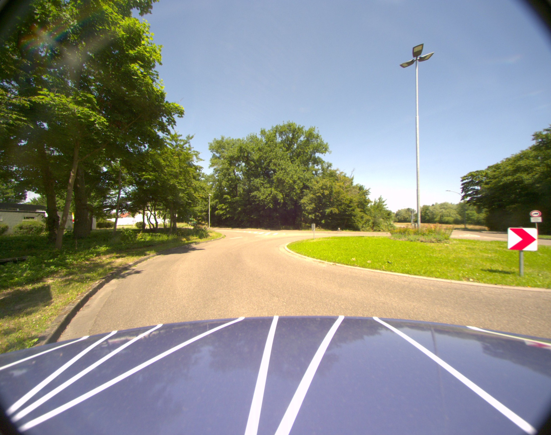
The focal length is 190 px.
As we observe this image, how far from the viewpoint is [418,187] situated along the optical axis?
400 inches

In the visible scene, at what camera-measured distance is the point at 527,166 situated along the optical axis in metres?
24.3

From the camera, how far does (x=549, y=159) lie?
68.1ft

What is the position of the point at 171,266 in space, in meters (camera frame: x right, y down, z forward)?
(-3.91, 1.75, 7.17)

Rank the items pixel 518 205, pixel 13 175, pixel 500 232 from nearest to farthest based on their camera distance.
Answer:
pixel 13 175, pixel 518 205, pixel 500 232

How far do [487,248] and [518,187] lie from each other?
2826cm

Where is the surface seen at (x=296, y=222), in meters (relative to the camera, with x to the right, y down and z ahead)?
(5.55, 0.77, 54.06)

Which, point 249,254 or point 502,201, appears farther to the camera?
point 502,201

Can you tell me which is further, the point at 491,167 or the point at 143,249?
the point at 491,167

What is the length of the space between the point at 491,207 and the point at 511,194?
4.46 metres

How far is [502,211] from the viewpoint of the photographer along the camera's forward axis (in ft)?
99.2

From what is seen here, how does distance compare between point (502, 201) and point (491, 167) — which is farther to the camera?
point (491, 167)

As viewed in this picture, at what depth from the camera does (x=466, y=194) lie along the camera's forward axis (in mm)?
34317

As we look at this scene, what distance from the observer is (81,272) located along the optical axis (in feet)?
20.0

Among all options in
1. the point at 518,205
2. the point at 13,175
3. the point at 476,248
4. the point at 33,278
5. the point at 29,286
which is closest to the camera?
the point at 29,286

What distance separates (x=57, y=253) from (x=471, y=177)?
169 feet

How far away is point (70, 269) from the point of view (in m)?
6.11

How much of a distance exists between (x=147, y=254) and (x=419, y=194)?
45.7 feet

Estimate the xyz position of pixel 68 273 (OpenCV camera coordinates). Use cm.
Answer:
(-621, 161, 577)

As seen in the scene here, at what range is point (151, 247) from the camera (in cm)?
1123

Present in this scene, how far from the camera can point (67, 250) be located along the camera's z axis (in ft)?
29.4

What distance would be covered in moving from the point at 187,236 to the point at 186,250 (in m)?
4.82

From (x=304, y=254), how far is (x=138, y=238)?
11.2 m
